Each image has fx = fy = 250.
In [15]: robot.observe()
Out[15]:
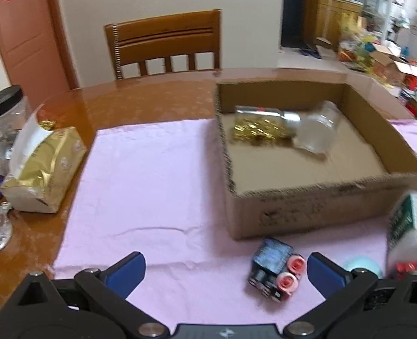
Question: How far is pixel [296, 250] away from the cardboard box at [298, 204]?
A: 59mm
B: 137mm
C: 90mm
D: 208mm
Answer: A

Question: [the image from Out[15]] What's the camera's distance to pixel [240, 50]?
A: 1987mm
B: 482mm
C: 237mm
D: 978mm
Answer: A

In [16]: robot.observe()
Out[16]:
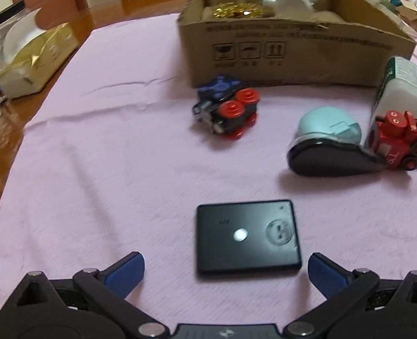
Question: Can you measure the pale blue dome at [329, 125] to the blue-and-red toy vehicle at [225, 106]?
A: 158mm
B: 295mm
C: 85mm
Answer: C

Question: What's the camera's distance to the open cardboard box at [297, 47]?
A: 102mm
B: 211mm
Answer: B

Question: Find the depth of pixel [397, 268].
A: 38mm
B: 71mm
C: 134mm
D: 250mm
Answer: C

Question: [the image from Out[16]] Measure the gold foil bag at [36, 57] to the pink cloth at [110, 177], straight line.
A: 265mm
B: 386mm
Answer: A

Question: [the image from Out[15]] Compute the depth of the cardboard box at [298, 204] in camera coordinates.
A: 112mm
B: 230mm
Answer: B

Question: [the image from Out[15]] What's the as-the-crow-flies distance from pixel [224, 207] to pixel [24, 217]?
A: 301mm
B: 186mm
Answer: A

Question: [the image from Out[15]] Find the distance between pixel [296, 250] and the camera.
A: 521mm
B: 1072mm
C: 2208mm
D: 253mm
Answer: D

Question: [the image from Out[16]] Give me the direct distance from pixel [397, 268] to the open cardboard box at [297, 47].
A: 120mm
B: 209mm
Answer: B

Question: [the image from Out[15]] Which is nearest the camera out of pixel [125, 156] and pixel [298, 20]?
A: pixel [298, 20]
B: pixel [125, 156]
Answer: B

